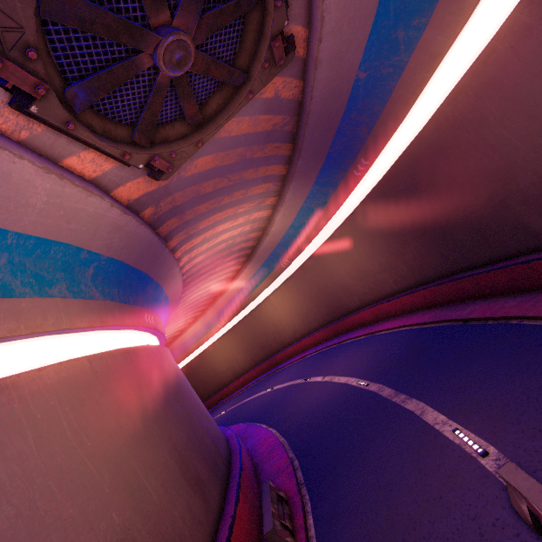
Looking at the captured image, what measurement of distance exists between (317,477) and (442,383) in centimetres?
545

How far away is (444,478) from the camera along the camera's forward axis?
6.52 meters

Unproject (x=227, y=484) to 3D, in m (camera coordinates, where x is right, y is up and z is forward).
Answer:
(-1.63, -8.06, 10.61)

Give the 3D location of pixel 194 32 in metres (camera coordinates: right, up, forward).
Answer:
(-1.67, 5.23, 6.09)

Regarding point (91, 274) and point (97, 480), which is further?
point (91, 274)

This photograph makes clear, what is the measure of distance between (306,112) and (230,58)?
475cm

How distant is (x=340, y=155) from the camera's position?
1477 cm

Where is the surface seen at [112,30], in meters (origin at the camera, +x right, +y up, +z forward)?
(-2.83, 4.30, 4.97)

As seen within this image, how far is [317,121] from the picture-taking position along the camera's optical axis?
1197cm

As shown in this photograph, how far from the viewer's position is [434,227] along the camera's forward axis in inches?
546

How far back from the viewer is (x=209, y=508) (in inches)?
337

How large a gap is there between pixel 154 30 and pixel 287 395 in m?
21.6

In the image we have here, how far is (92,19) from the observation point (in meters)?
4.67

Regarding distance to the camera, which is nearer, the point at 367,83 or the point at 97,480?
the point at 97,480

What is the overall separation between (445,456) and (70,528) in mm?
8315

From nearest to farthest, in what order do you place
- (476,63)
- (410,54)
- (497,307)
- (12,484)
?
(12,484)
(476,63)
(410,54)
(497,307)

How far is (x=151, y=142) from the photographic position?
25.8 ft

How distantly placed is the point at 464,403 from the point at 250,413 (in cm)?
1949

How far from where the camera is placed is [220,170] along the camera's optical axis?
12760 millimetres

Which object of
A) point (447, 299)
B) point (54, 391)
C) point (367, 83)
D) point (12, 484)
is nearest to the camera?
point (12, 484)

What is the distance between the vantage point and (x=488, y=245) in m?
11.9

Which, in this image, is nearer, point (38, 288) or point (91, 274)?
point (38, 288)

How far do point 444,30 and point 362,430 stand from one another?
13.2 meters
